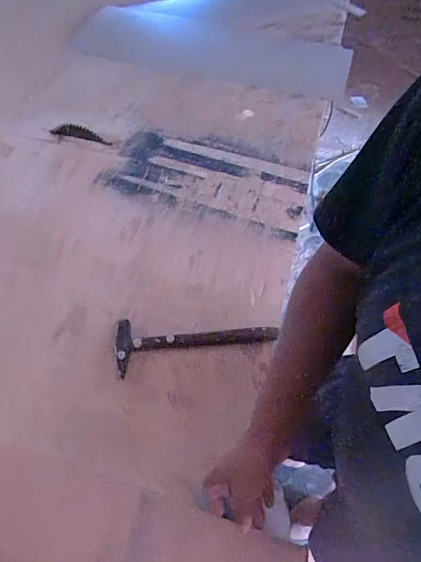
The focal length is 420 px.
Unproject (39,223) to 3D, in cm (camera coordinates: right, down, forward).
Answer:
(-32.0, -10.8, 79.6)

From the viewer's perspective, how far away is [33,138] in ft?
3.268

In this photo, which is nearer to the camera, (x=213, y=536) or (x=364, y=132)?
(x=213, y=536)

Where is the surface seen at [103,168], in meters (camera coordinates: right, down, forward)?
(-0.239, -0.253, 0.951)

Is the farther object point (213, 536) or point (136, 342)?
point (136, 342)

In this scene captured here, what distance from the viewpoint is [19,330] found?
2.292 feet

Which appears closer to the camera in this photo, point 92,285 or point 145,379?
point 145,379

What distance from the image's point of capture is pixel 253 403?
667 millimetres

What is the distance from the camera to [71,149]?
98.4 centimetres

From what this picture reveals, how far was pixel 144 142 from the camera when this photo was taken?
97.4 centimetres

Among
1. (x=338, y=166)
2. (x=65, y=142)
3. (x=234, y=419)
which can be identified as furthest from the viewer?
(x=338, y=166)

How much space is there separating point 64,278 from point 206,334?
0.898 ft

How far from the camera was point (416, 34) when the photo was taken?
81.23 inches

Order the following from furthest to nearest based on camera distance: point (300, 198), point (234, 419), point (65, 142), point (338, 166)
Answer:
point (338, 166)
point (65, 142)
point (300, 198)
point (234, 419)

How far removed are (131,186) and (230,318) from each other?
388 mm

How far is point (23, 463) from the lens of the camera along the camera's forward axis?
0.621 meters

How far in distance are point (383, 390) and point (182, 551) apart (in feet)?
1.338

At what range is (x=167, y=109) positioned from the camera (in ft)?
3.668

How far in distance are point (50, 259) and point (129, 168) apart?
0.304m

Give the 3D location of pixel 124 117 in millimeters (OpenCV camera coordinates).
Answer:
(-220, -417, 1079)

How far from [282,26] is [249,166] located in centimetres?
57.6

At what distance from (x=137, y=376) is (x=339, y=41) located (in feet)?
3.650

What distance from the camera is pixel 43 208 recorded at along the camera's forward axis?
0.826 m
